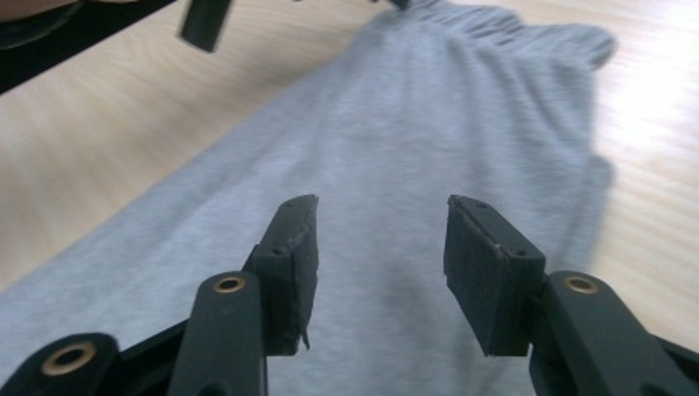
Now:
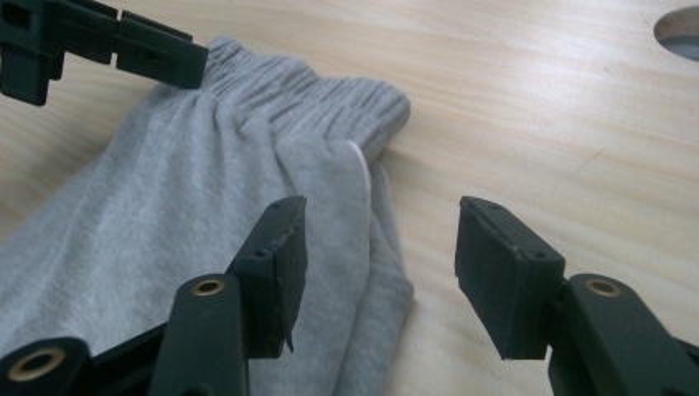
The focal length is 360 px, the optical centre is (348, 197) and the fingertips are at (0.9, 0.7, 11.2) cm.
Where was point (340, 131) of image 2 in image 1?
[566, 53]
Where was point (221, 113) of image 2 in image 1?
[453, 35]
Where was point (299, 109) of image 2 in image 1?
[515, 43]
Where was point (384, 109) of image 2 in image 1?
[599, 46]
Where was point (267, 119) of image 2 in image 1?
[494, 44]
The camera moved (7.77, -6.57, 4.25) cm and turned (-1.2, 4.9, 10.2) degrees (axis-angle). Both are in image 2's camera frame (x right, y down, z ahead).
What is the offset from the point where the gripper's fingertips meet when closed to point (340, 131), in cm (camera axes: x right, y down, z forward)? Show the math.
Same point in image 1: (566, 53)
Lens distortion: small
Without the rotation = (566, 53) rotated by (1.2, -4.9, -10.2) degrees = (500, 18)
Parallax in x = 500 - 340 = 160 px
Pixels from centre = 500 - 348 = 152 px
Depth = (focal length · move right - pixels from centre · move ahead) / parallax = (360 · 7.77 - 152 · 4.25) / 160 = (2797.2 - 646) / 160 = 2151.2 / 160 = 13.4 cm
Right of the camera = (x - centre x) · depth / focal length = (340 - 348) · 13.4 / 360 = -0.3 cm
Down from the camera = (y - centre y) · depth / focal length = (131 - 197) · 13.4 / 360 = -2.5 cm
Offset = (right, down, depth) - fingertips = (-0.3, -2.5, 13.4) - (0.9, 0.7, 11.2) = (-1.2, -3.2, 2.2) cm
Would the fingertips close on that exact spot? no
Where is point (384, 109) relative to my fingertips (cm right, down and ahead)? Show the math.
Same point in image 1: (599, 46)
Lens distortion: small
Without the rotation = (599, 46) rotated by (1.2, -4.9, -10.2) degrees = (529, 7)
Parallax in x = 529 - 384 = 145 px
Pixels from centre = 529 - 348 = 181 px
Depth = (focal length · move right - pixels from centre · move ahead) / parallax = (360 · 7.77 - 181 · 4.25) / 145 = (2797.2 - 769.25) / 145 = 2027.95 / 145 = 14.0 cm
Right of the camera = (x - centre x) · depth / focal length = (384 - 348) · 14.0 / 360 = 1.4 cm
Down from the camera = (y - centre y) · depth / focal length = (109 - 197) · 14.0 / 360 = -3.4 cm
Offset = (right, down, depth) - fingertips = (1.4, -3.4, 14.0) - (0.9, 0.7, 11.2) = (0.5, -4.1, 2.8) cm
Would the fingertips close on that exact spot? no
